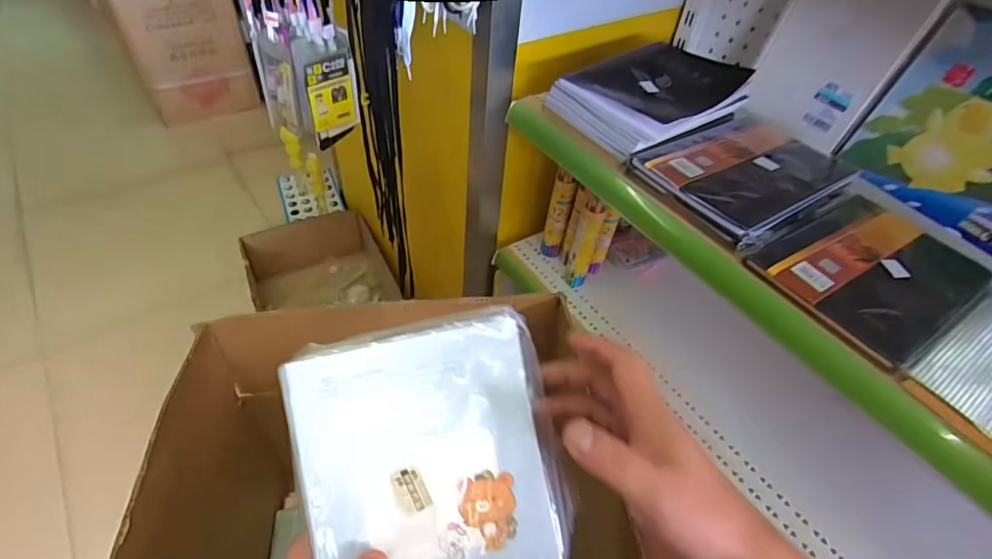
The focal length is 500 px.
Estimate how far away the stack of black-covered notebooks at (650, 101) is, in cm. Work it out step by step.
Edges: (578, 130), (749, 68)
Actual size ≈ 22.2 cm
Size in the image = √((749 − 578)² + (130 − 68)²) = 182 px
Distance = focal length × actual size ÷ size in the image = 500 × 22.2 ÷ 182 = 61.0 cm
